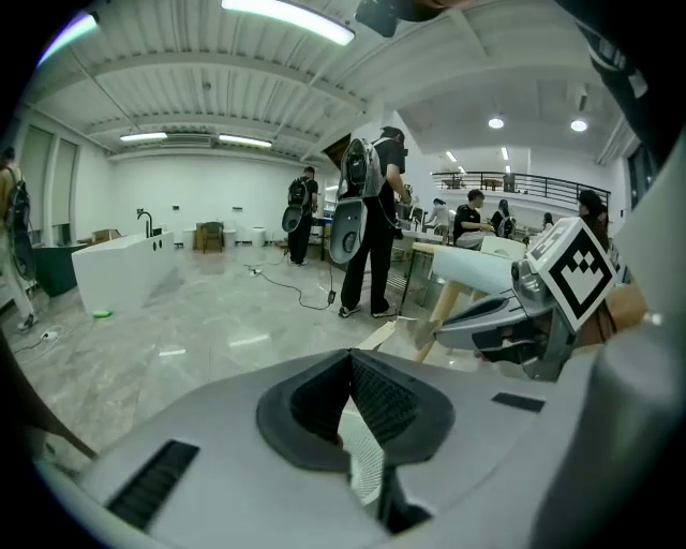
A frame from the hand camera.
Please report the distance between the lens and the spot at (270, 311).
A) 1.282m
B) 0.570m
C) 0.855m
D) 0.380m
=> A
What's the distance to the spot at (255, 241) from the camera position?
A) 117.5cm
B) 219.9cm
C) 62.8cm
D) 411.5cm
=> D
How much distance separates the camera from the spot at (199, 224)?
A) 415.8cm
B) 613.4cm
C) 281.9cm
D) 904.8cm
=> C
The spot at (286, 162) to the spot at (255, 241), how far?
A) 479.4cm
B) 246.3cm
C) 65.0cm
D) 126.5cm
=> B
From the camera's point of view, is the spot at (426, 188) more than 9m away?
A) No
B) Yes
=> A
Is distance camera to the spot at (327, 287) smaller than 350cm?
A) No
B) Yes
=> B
